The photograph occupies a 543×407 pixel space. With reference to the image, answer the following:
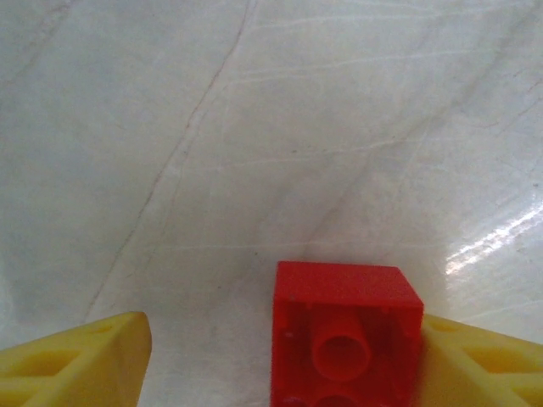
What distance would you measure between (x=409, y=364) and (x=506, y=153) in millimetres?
57

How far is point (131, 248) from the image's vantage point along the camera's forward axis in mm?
96

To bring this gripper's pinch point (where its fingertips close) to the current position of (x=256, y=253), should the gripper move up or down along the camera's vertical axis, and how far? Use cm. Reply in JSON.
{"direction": "up", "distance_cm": 2.1}

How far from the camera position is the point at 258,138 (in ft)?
0.282

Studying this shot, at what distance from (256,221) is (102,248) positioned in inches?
1.82

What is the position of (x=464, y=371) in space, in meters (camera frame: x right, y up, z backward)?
(0.036, -0.031, -0.061)

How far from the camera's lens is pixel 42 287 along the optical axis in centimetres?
10.1

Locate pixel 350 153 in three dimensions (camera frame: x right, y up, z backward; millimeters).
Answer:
(21, 13, -85)

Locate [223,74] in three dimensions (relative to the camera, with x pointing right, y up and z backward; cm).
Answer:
(-1.1, 3.3, -8.3)

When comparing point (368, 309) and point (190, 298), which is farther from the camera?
point (190, 298)

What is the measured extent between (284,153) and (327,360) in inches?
1.94

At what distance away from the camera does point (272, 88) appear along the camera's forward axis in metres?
0.083

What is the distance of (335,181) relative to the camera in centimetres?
8.7

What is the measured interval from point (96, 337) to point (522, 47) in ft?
0.386

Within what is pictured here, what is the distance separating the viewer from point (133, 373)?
0.274ft

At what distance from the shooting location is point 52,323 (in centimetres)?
10.4

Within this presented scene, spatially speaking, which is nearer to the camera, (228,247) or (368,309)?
(368,309)

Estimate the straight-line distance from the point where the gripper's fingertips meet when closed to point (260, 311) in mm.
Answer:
7

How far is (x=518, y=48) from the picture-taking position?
77 mm

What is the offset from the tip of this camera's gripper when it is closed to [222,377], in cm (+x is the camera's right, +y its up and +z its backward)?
(-1.5, -1.9, -1.1)

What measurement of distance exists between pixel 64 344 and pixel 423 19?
4.27 inches

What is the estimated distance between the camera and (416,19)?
7.7cm

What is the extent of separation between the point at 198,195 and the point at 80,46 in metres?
0.048

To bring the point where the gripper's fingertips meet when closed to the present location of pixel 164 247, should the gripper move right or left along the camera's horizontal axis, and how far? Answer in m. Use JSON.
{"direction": "left", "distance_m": 0.030}

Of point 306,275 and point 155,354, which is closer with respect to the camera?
point 306,275
